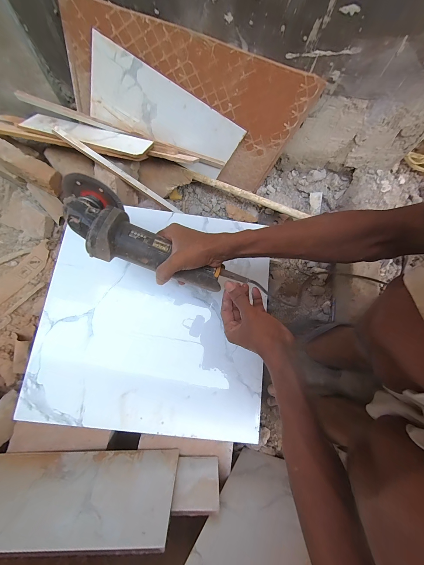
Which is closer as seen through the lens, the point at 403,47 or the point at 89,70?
the point at 403,47

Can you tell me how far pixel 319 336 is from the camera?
1.729 feet

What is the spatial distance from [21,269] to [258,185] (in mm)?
694

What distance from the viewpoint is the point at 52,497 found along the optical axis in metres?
0.372

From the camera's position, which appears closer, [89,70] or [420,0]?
[420,0]

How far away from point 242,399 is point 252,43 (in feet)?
2.238

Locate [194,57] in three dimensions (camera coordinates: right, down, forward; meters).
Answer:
(-0.033, -0.421, 0.425)

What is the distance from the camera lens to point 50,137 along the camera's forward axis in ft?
1.736

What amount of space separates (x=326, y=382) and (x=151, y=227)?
0.550m

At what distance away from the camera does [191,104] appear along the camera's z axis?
0.486 m

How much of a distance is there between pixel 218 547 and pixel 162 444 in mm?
196

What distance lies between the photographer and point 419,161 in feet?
2.169

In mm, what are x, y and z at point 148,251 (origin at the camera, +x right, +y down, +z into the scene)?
(-97, -47, 348)

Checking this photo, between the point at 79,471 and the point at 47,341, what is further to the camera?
the point at 47,341

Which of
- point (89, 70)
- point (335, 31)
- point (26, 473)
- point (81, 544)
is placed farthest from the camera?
point (89, 70)

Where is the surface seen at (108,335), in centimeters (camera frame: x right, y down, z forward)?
(-22.2, 11.5, 48.9)

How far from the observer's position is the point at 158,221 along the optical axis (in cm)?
55.5

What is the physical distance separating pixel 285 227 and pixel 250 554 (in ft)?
1.523

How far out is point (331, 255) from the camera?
13.34 inches

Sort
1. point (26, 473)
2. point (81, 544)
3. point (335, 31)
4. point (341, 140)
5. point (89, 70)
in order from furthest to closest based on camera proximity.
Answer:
point (341, 140)
point (89, 70)
point (26, 473)
point (335, 31)
point (81, 544)

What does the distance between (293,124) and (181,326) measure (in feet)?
1.711

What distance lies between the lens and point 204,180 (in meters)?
0.621

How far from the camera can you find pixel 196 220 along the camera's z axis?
567 millimetres
